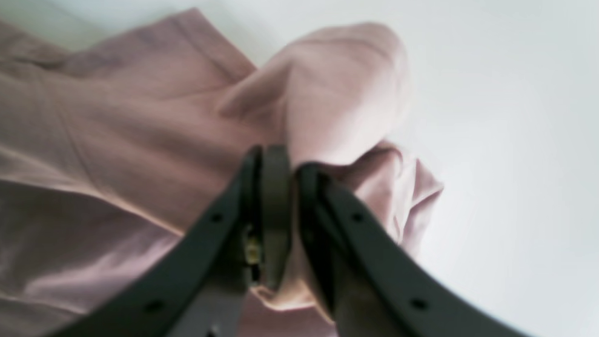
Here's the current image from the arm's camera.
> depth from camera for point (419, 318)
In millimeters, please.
55 mm
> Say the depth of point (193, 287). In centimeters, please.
6.1 cm
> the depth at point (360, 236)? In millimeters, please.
76 mm
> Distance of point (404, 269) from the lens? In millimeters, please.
67 mm
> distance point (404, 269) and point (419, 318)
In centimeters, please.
1.3 cm
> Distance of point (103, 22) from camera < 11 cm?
No
